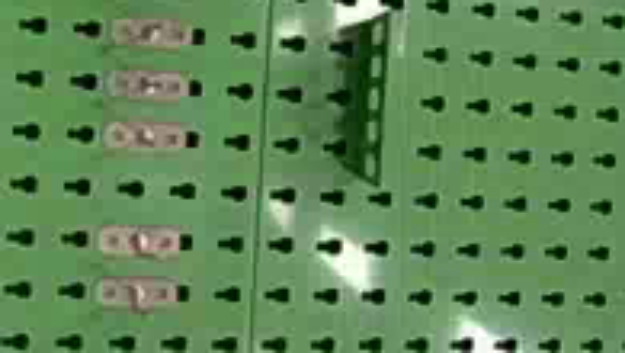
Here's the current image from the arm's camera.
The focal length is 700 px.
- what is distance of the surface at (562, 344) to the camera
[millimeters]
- 856 mm.
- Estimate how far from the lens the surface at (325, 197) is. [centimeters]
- 78.3 cm.
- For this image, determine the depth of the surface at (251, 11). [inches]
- 28.5 in.
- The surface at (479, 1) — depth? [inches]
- 30.8 in.
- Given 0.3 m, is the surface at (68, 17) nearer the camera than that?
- No.
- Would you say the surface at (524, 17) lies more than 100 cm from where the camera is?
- No.
